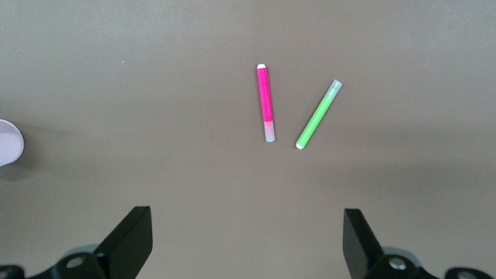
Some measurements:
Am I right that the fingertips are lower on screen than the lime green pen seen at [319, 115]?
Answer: yes
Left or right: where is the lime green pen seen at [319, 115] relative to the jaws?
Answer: right
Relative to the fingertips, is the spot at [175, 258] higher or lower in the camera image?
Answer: lower
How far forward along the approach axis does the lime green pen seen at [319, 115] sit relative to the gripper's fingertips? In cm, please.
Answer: 39.1
